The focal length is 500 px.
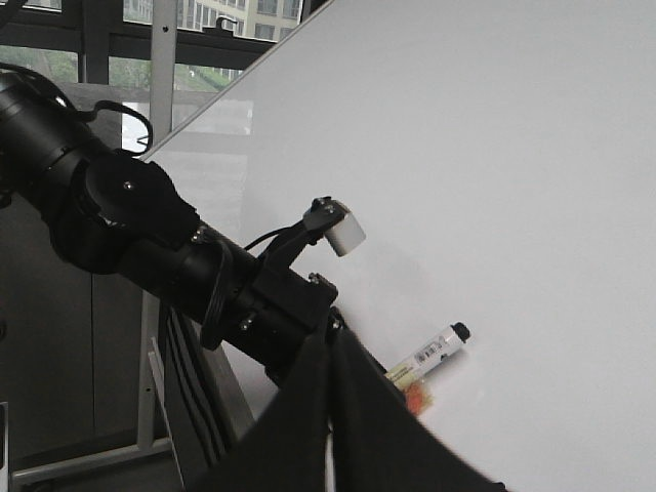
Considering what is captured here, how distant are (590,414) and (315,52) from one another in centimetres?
67.0

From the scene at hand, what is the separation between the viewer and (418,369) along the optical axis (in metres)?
0.348

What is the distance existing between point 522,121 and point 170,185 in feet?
1.090

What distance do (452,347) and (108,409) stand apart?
42.47 inches

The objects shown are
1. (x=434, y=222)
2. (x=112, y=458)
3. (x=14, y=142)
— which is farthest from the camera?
(x=112, y=458)

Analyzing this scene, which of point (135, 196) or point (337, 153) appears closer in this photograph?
point (135, 196)

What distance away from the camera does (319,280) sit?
1.103 feet

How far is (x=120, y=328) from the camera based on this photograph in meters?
1.090

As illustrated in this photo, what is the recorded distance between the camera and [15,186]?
29.6cm

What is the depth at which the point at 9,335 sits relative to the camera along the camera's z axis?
99.5 centimetres

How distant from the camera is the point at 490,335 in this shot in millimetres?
362

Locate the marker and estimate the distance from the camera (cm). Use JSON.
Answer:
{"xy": [432, 354], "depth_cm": 34.6}

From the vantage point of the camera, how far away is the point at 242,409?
0.429 m

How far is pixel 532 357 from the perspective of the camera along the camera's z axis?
0.338m

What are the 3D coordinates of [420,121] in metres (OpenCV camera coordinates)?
(0.098, -0.125, 0.554)

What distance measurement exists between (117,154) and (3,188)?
0.082 m

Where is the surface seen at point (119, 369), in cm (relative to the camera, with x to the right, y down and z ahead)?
(-47.9, 30.2, 113.8)

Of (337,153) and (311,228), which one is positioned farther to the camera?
(337,153)
